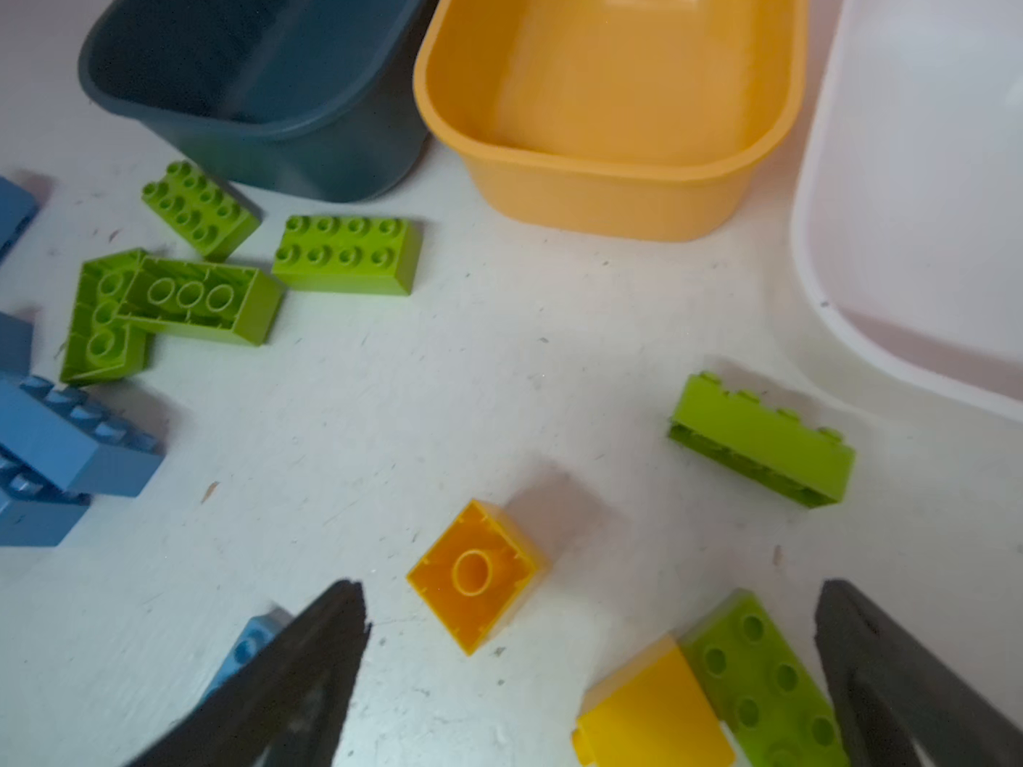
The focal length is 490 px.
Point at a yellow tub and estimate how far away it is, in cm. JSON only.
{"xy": [608, 73], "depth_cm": 28.9}
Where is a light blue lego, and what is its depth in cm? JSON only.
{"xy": [4, 508], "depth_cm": 19.2}
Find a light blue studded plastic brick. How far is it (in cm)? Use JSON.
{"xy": [57, 430], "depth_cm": 20.2}
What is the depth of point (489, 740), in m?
0.178
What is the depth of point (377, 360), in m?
0.236
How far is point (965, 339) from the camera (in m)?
0.216
